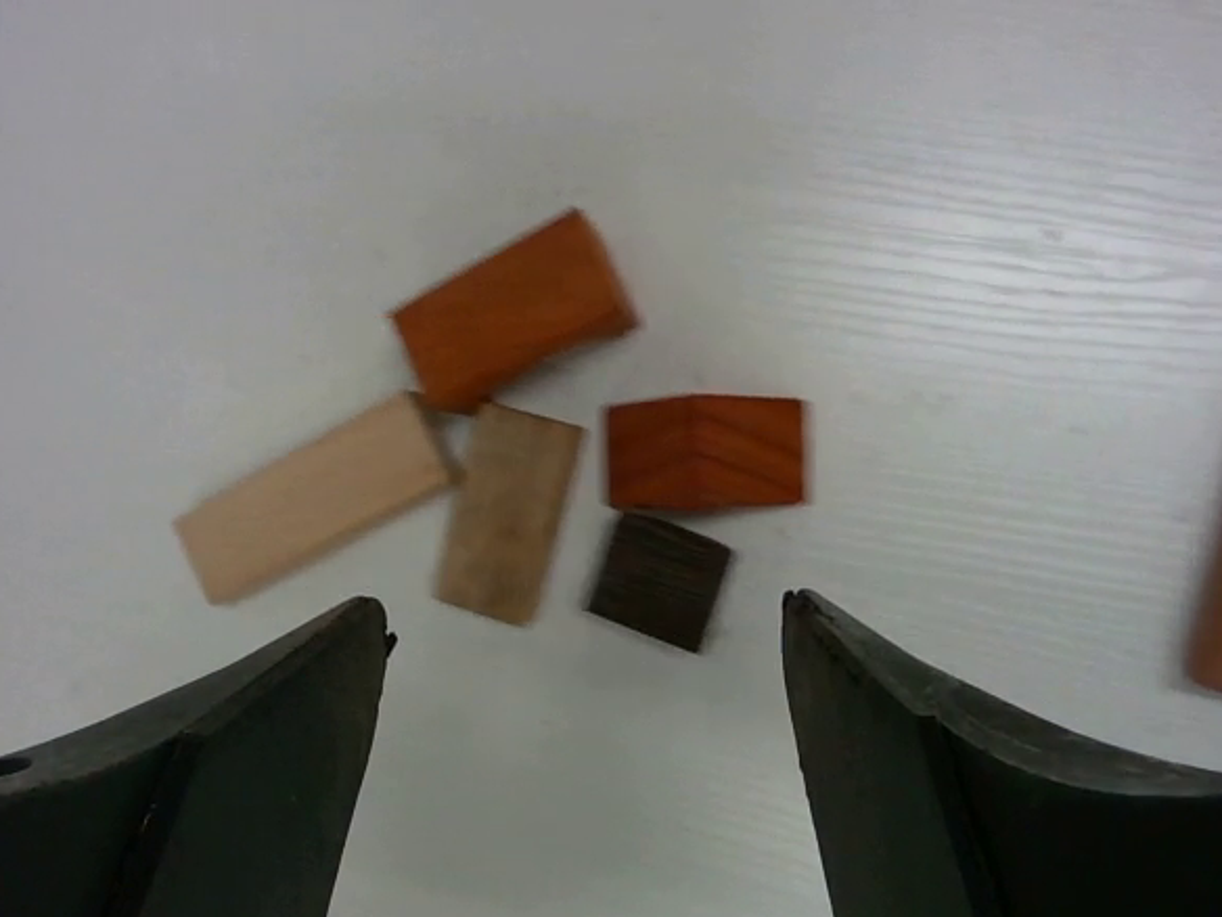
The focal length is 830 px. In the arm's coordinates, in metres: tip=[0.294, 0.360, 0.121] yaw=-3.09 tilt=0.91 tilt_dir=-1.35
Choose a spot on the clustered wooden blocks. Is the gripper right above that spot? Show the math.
Clustered wooden blocks: pixel (507, 308)
Going straight down, the gripper lands at: (654, 584)
Error right in the picture ≈ -0.036 m
Error up in the picture ≈ 0.073 m
Picture right, in the arm's axes = (cos(yaw), sin(yaw)) = (cos(-3.09), sin(-3.09)) = (-0.999, -0.052)
Picture up, in the arm's axes = (-sin(yaw), cos(yaw)) = (0.052, -0.999)
Move = error right · picture right + error up · picture up = -0.036 · (-0.999, -0.052) + 0.073 · (0.052, -0.999) = (0.040, -0.071) m
Target = tip + move = (0.294, 0.360) + (0.040, -0.071) = (0.334, 0.289) m
Length of the move = √(0.040² + (-0.071)²) = 0.081 m
Lined up (within 0.02 m)? 0.081 ≥ 0.02, so no
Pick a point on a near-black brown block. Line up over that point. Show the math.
Near-black brown block: pixel (660, 585)
Going straight down, the gripper lands at: (654, 584)
Error right in the picture ≈ 0.001 m
Error up in the picture ≈ 0.000 m
Picture right, in the arm's axes = (cos(yaw), sin(yaw)) = (cos(-3.09), sin(-3.09)) = (-0.999, -0.052)
Picture up, in the arm's axes = (-sin(yaw), cos(yaw)) = (0.052, -0.999)
Move = error right · picture right + error up · picture up = 0.001 · (-0.999, -0.052) + 0.000 · (0.052, -0.999) = (-0.001, 0.000) m
Target = tip + move = (0.294, 0.360) + (-0.001, 0.000) = (0.293, 0.360) m
Length of the move = √((-0.001)² + 0.000²) = 0.001 m
Lined up to begin with (within 0.02 m)? 0.001 < 0.02, so yes
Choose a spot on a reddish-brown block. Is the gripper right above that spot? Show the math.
Reddish-brown block: pixel (706, 453)
Going straight down, the gripper lands at: (654, 584)
Error right in the picture ≈ 0.015 m
Error up in the picture ≈ 0.034 m
Picture right, in the arm's axes = (cos(yaw), sin(yaw)) = (cos(-3.09), sin(-3.09)) = (-0.999, -0.052)
Picture up, in the arm's axes = (-sin(yaw), cos(yaw)) = (0.052, -0.999)
Move = error right · picture right + error up · picture up = 0.015 · (-0.999, -0.052) + 0.034 · (0.052, -0.999) = (-0.013, -0.035) m
Target = tip + move = (0.294, 0.360) + (-0.013, -0.035) = (0.281, 0.325) m
Length of the move = √((-0.013)² + (-0.035)²) = 0.037 m
Lined up (within 0.02 m)? 0.037 ≥ 0.02, so no
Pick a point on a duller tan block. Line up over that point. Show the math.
Duller tan block: pixel (507, 513)
Going straight down, the gripper lands at: (654, 584)
Error right in the picture ≈ -0.043 m
Error up in the picture ≈ 0.019 m
Picture right, in the arm's axes = (cos(yaw), sin(yaw)) = (cos(-3.09), sin(-3.09)) = (-0.999, -0.052)
Picture up, in the arm's axes = (-sin(yaw), cos(yaw)) = (0.052, -0.999)
Move = error right · picture right + error up · picture up = -0.043 · (-0.999, -0.052) + 0.019 · (0.052, -0.999) = (0.044, -0.017) m
Target = tip + move = (0.294, 0.360) + (0.044, -0.017) = (0.338, 0.343) m
Length of the move = √(0.044² + (-0.017)²) = 0.047 m
Lined up to begin with (within 0.02 m)? 0.047 ≥ 0.02, so no
